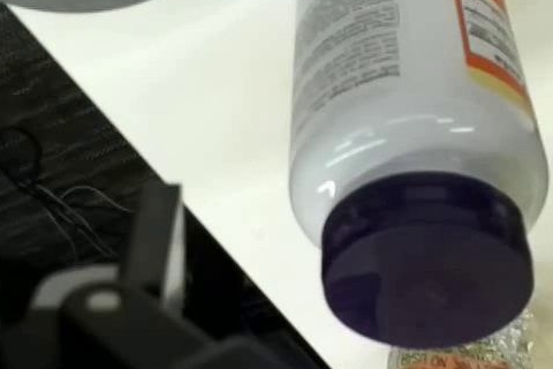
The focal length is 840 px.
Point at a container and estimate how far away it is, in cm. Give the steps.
Position in the image: (415, 138)
Edge pixels: (292, 132), (538, 132)
Span in pixels = 538 - 292 = 246 px
Physical span: about 5.7 cm
Depth = focal length * physical span / span in pixels = 840 * 5.7 / 246 = 19.5 cm
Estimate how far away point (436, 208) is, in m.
0.176
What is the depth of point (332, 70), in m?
0.204
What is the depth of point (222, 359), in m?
0.094
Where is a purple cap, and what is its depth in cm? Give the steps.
Position in the image: (425, 251)
Edge pixels: (322, 260), (530, 260)
Span in pixels = 530 - 322 = 208 px
Physical span: about 4.4 cm
Depth = focal length * physical span / span in pixels = 840 * 4.4 / 208 = 17.8 cm
